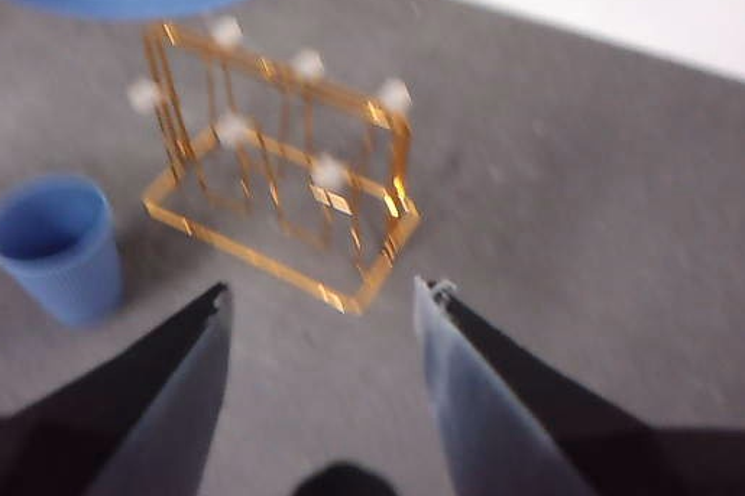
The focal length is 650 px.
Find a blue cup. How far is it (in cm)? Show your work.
Pixel: (49, 233)
Edge pixels: (11, 189), (121, 298)
Size in pixels = √((121 - 11)² + (298 - 189)²) = 155 px
Real size ≈ 11.8 cm
Depth = focal length × real size / size in pixels = 650 × 11.8 / 155 = 49.5 cm
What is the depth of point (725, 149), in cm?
65.9
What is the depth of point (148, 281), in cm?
54.9
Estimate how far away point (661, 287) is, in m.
0.555
